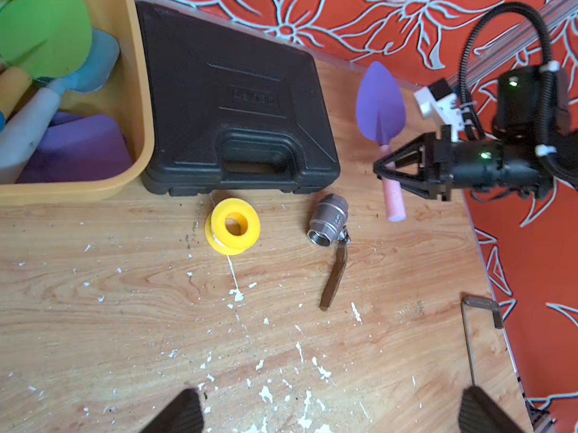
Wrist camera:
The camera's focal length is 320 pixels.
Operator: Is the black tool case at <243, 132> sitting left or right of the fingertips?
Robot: Going by the photo, left.
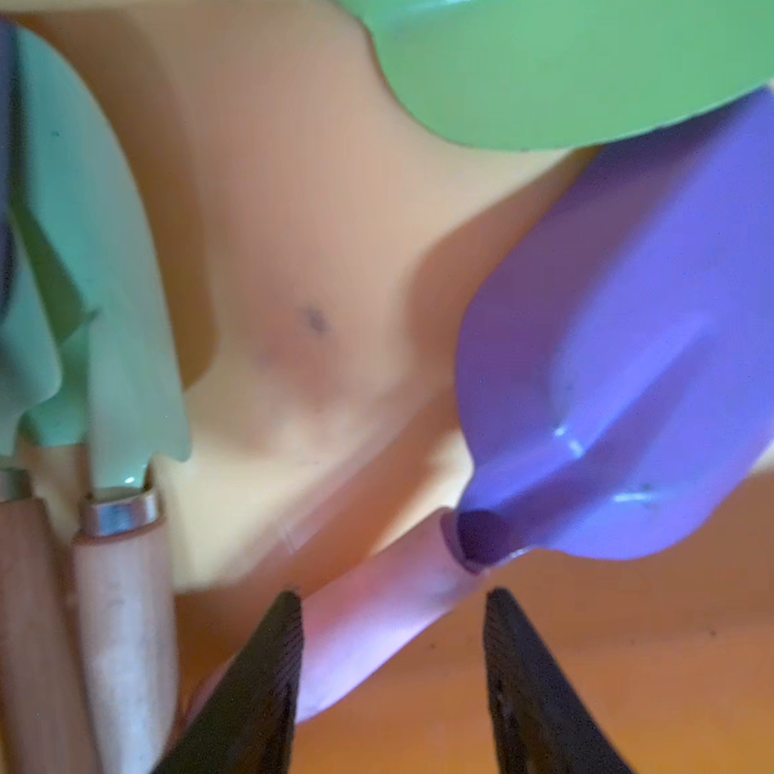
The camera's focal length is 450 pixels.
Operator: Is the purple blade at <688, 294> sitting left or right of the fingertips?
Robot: Going by the photo, right.
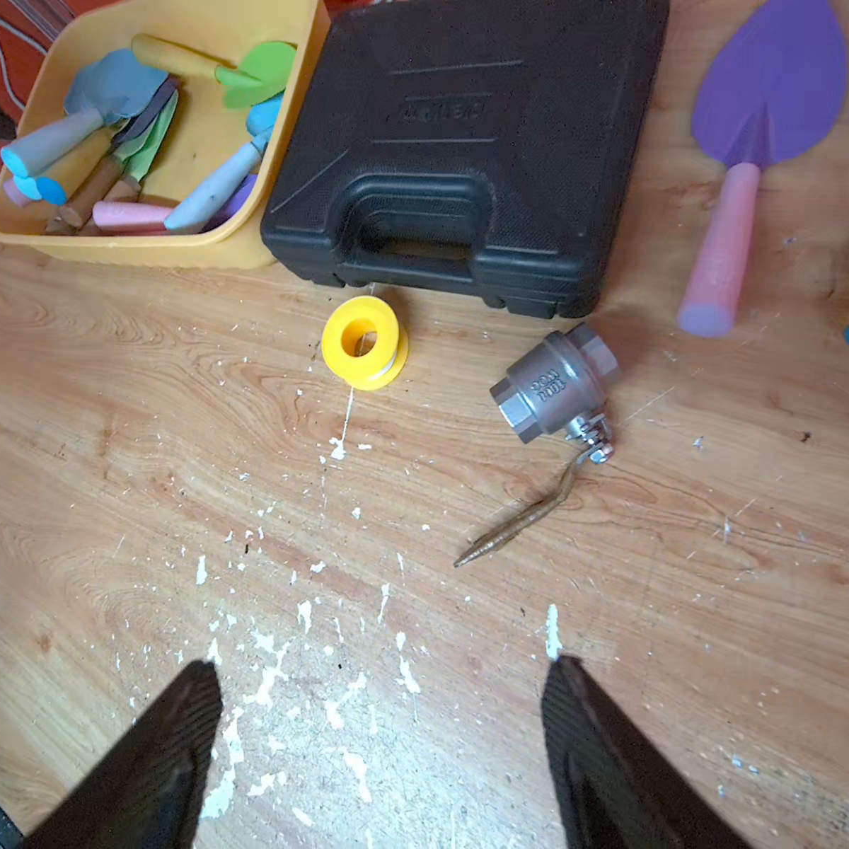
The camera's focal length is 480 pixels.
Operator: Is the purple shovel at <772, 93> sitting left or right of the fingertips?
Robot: Going by the photo, right.
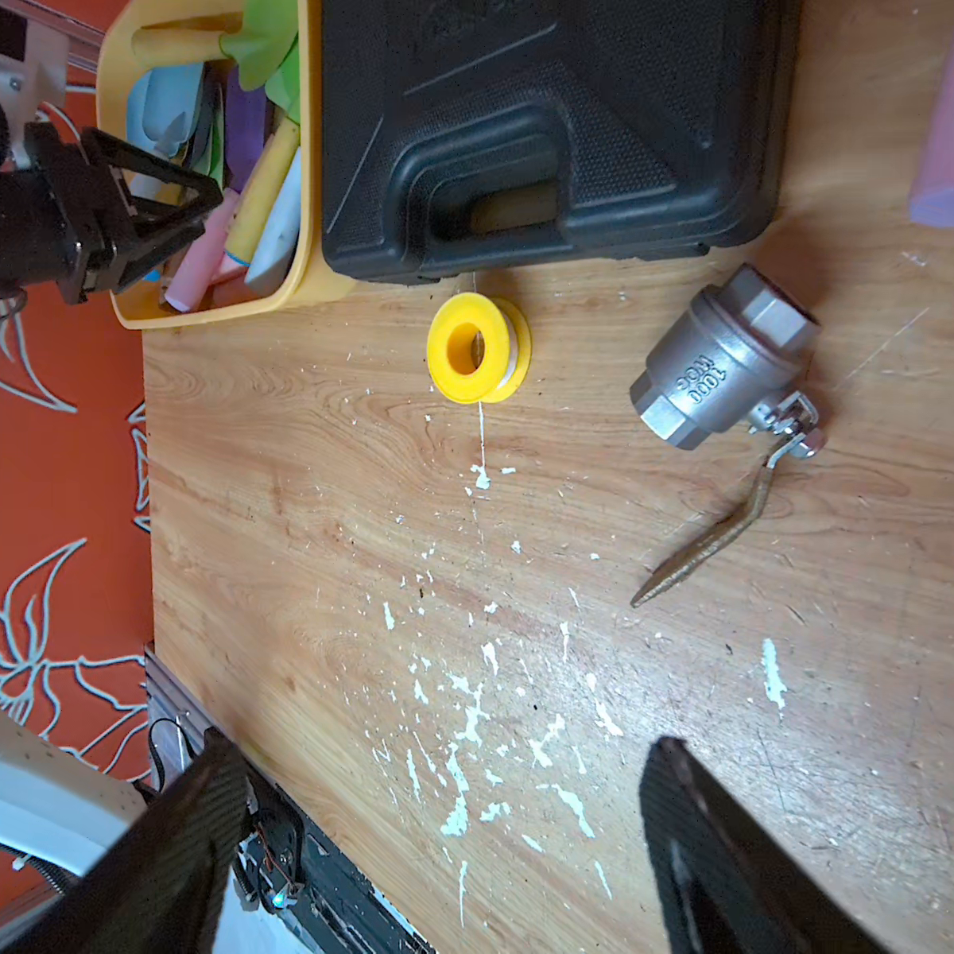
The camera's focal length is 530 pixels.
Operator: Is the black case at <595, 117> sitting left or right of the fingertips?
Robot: Going by the photo, right.
